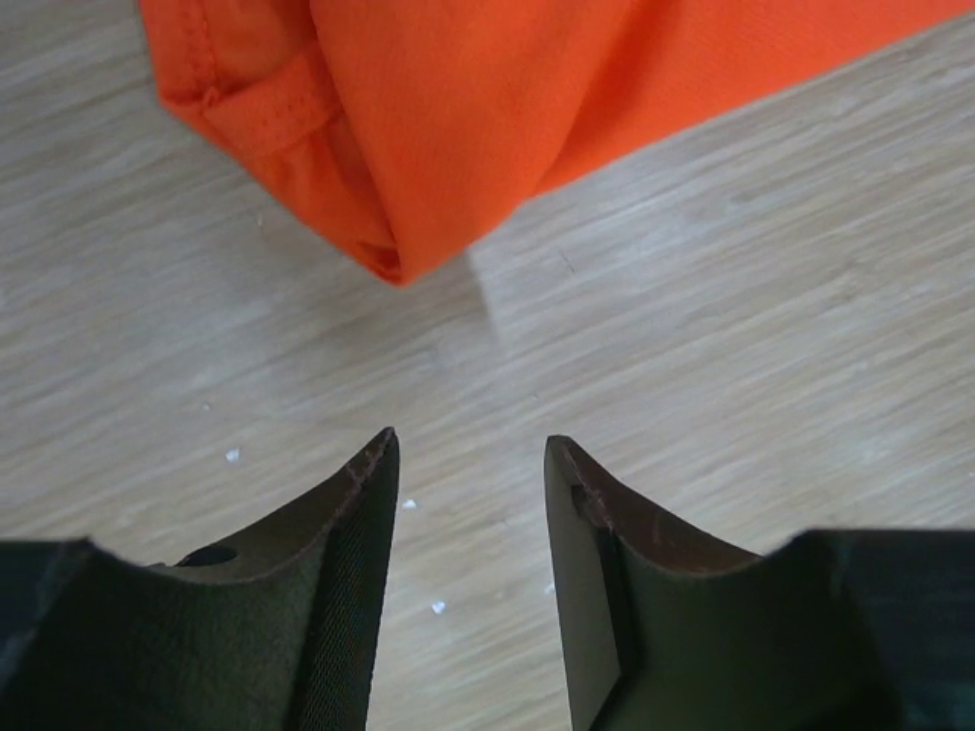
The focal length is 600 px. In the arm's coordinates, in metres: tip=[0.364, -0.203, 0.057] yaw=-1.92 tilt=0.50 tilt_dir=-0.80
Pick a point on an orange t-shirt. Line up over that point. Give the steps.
Orange t-shirt: at (401, 122)
Spot straight below the gripper: (445, 372)
Error right in the image ≈ -0.011 m
Error up in the image ≈ 0.074 m
Image right, in the arm's axes = (cos(yaw), sin(yaw)) = (cos(-1.92), sin(-1.92)) = (-0.342, -0.940)
Image up, in the arm's axes = (-sin(yaw), cos(yaw)) = (0.940, -0.342)
Move = error right · image right + error up · image up = -0.011 · (-0.342, -0.940) + 0.074 · (0.940, -0.342) = (0.073, -0.015) m
New position = tip + move = (0.364, -0.203) + (0.073, -0.015) = (0.437, -0.218) m
Length of the move = √(0.073² + (-0.015)²) = 0.075 m
Lined up before moving (within 0.02 m)? 0.075 ≥ 0.02, so no
